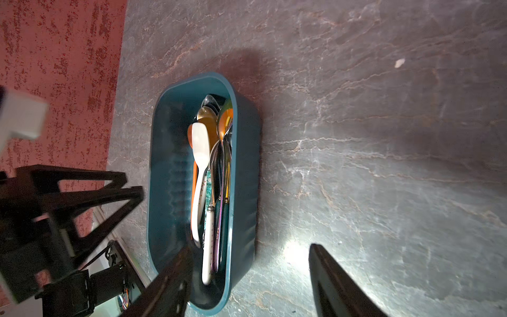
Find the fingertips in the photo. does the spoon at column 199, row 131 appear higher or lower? higher
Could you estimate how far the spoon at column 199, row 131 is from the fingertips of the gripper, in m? ~0.189 meters
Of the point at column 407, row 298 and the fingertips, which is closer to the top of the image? the fingertips
